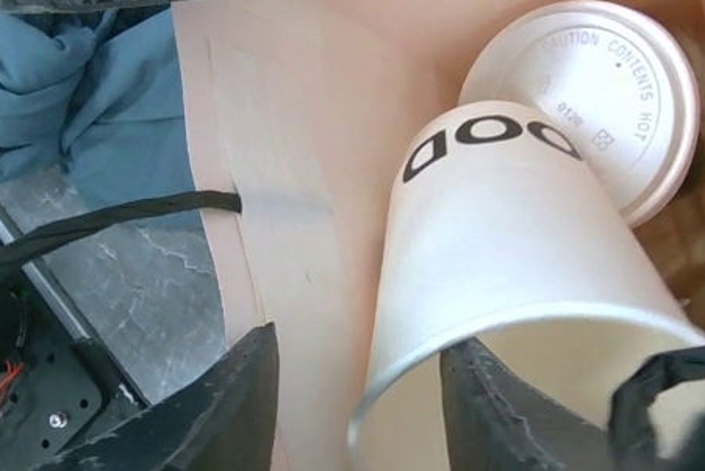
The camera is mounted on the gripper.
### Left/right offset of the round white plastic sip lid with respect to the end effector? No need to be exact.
8 centimeters right

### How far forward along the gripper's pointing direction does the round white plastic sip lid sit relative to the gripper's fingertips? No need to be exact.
13 centimeters

